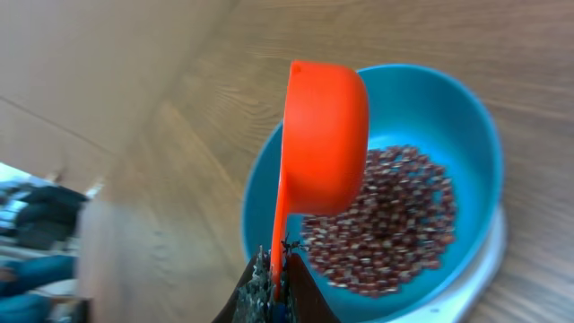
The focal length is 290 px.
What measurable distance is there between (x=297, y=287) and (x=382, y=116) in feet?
0.614

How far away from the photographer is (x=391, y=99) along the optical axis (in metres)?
0.212

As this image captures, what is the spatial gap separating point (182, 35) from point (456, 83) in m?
0.813

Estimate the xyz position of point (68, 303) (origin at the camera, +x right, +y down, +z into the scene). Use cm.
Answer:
(-41.0, 27.3, 54.8)

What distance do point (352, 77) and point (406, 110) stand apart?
126 mm

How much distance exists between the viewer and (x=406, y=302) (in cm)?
16.8

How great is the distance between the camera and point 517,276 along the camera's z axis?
18.3 centimetres

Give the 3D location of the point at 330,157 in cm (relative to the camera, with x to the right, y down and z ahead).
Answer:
(1.5, -0.1, 9.6)

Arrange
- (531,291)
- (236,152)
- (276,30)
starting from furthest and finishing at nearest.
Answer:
1. (276,30)
2. (236,152)
3. (531,291)

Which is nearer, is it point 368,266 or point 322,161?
point 322,161

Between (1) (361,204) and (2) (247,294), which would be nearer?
(2) (247,294)

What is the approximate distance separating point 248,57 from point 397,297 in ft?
1.783

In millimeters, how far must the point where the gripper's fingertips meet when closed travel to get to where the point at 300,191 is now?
25

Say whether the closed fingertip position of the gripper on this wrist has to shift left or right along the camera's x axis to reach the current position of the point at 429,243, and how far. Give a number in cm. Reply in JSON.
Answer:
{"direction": "right", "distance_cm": 9.2}

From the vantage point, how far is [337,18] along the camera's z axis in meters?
0.464

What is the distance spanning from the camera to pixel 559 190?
19.1cm

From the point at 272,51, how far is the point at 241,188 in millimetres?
289

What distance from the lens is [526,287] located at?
17.9 centimetres

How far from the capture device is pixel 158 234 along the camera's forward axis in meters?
0.498

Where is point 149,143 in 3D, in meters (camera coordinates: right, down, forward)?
(-0.351, -0.044, 0.754)

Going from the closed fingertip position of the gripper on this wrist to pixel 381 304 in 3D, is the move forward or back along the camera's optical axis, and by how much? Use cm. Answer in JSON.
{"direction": "forward", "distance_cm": 8.4}

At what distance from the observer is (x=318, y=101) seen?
9.7 centimetres

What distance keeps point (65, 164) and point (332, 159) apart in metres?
1.003

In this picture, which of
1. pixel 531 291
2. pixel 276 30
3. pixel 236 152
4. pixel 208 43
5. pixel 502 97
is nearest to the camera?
pixel 531 291

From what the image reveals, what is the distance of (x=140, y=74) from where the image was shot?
80.9 cm

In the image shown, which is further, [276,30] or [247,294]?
[276,30]

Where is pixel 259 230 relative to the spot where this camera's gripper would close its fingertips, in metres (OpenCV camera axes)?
(-0.018, 0.018, 0.124)
